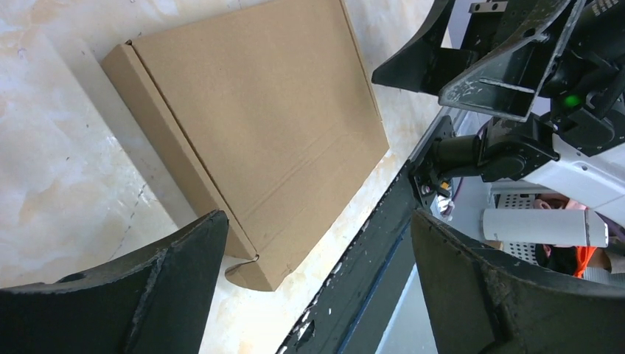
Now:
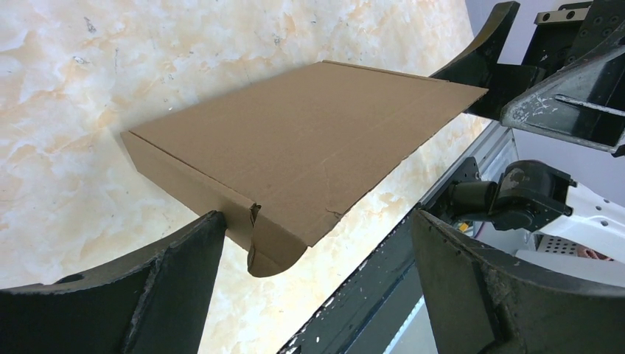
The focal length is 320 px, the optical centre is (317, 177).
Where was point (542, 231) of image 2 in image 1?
[526, 179]
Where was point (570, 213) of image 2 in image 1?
[557, 158]
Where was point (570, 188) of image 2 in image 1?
[554, 135]
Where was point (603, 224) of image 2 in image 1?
[584, 169]
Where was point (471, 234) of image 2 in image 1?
[452, 193]
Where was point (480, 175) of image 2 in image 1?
[455, 133]
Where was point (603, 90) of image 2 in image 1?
moved
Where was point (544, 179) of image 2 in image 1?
[533, 125]
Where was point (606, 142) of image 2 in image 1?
moved
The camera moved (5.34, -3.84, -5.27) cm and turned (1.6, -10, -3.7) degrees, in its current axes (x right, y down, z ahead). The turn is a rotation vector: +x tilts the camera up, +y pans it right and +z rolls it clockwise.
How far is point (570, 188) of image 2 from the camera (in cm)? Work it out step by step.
Match in image 1: (554, 135)
Lens distortion: small
Without the rotation = (554, 135) rotated by (-1.6, 10, 3.7) degrees = (656, 158)
Shift in x = 656 - 570 = 86 px
Pixels from centre = 656 - 317 = 339 px
Depth = (focal length · move right - pixels from centre · move ahead) / shift = (320 · 5.34 - 339 · (-5.27)) / 86 = (1708.8 - (-1786.53)) / 86 = 3495.33 / 86 = 40.6 cm
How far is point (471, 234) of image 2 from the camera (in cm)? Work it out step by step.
Match in image 1: (452, 193)
Lens distortion: small
Without the rotation = (452, 193) rotated by (-1.6, 10, 3.7) degrees = (522, 215)
Shift in x = 522 - 471 = 51 px
Pixels from centre = 522 - 317 = 205 px
Depth = (focal length · move right - pixels from centre · move ahead) / shift = (320 · 5.34 - 205 · (-5.27)) / 51 = (1708.8 - (-1080.35)) / 51 = 2789.15 / 51 = 54.7 cm
